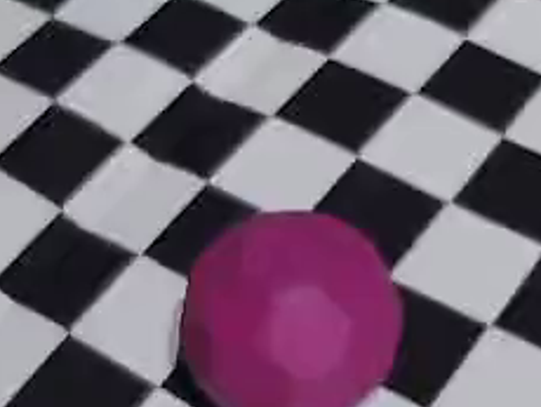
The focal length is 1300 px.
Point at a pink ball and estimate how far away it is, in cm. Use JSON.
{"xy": [295, 302], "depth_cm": 18.6}
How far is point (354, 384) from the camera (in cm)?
19.2
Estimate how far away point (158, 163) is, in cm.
24.1
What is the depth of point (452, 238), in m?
0.23
